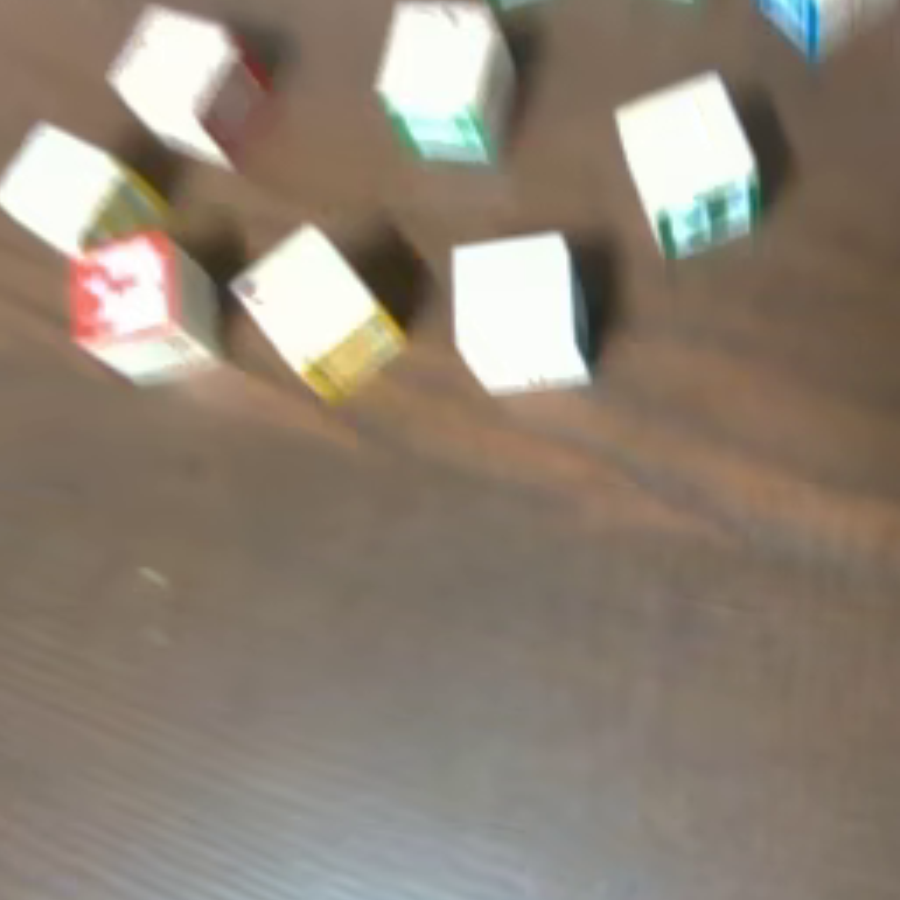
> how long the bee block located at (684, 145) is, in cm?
4.3 centimetres
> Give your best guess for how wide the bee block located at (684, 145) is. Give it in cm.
3.0 centimetres
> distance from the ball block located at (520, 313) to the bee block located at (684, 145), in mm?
62 millimetres
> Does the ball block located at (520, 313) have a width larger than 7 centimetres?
Nope
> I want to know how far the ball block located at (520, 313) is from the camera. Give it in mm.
293 millimetres
